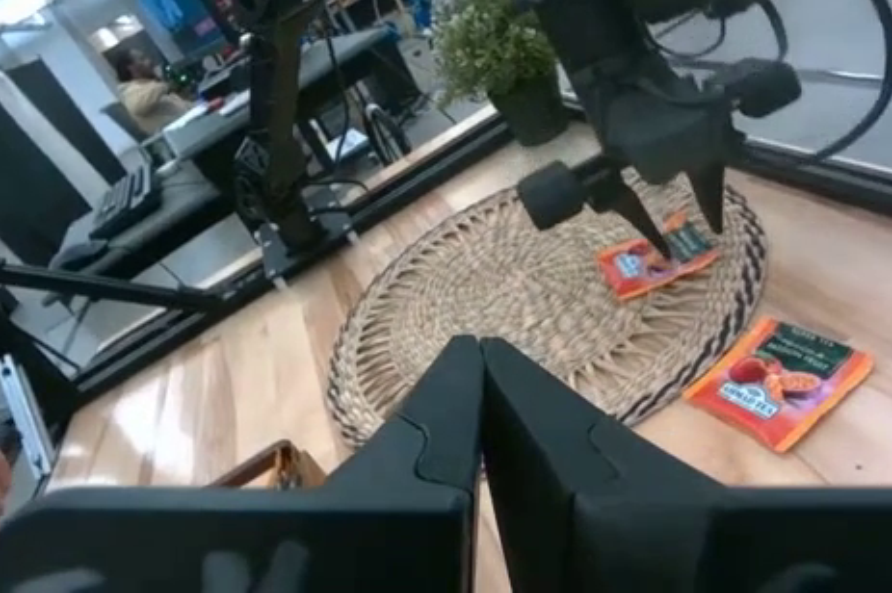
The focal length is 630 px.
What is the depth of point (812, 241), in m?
0.421
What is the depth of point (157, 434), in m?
0.636
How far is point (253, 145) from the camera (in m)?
0.693
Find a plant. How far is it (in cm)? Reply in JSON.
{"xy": [490, 43], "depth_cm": 66.2}
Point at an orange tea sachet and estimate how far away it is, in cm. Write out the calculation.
Pixel: (787, 372)
Endpoints: (741, 337), (818, 418)
Size in the image = sqrt((818 - 741)^2 + (418 - 337)^2) = 112 px
Actual size ≈ 6.5 cm
Depth = focal length * actual size / size in the image = 630 * 6.5 / 112 = 36.6 cm
